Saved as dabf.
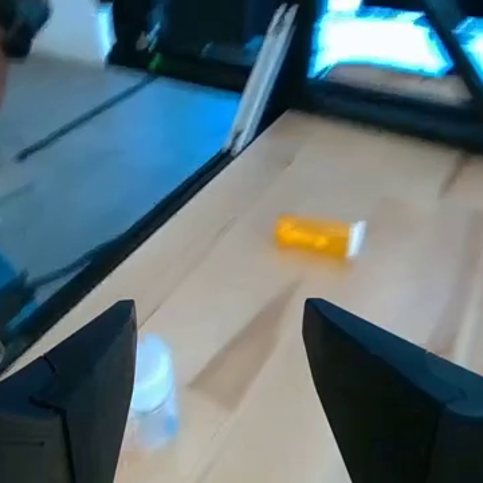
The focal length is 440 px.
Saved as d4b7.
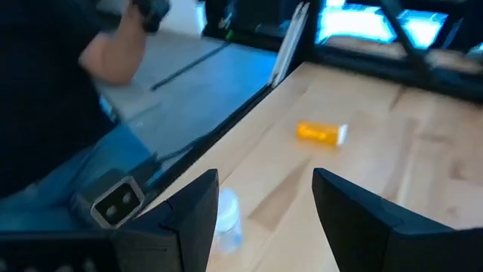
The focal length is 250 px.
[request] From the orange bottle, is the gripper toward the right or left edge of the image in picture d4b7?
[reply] left
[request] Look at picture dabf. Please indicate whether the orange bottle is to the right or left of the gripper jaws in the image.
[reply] right
